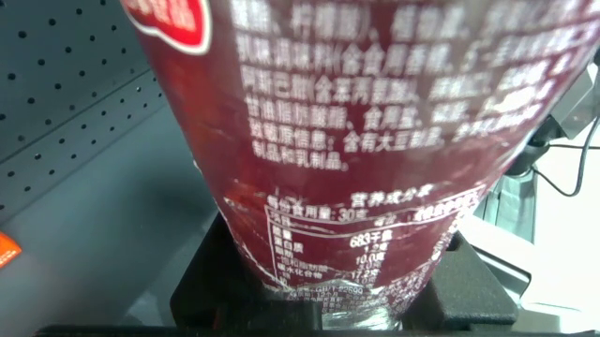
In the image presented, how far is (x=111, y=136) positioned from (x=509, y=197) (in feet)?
1.95

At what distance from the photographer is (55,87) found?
0.910 feet

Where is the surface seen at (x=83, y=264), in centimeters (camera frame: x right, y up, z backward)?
(-18.6, -7.9, -26.1)

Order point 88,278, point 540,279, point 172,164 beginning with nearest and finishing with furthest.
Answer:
point 88,278
point 172,164
point 540,279

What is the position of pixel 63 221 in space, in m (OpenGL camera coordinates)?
(-0.221, -0.045, -0.283)

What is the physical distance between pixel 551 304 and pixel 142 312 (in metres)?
0.49

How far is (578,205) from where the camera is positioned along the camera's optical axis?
0.52m

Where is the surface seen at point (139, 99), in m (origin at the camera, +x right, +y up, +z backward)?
(-0.188, 0.086, -0.357)

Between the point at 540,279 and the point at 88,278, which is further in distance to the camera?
the point at 540,279

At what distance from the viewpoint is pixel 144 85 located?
355mm

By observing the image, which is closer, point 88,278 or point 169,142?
point 88,278

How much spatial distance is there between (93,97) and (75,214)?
0.12 meters

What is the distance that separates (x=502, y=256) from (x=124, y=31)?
1.790 feet

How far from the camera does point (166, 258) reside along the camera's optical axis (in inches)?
10.81

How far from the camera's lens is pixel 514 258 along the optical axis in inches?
17.02

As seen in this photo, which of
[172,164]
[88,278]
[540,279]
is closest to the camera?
[88,278]

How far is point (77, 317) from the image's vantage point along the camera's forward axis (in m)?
0.23

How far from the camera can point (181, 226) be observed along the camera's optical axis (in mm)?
296

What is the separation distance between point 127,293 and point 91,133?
17.6cm

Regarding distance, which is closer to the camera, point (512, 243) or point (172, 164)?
point (172, 164)

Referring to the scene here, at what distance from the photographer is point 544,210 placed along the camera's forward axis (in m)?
0.50

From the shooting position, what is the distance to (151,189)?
0.32 meters

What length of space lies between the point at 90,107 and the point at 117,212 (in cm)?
11.3
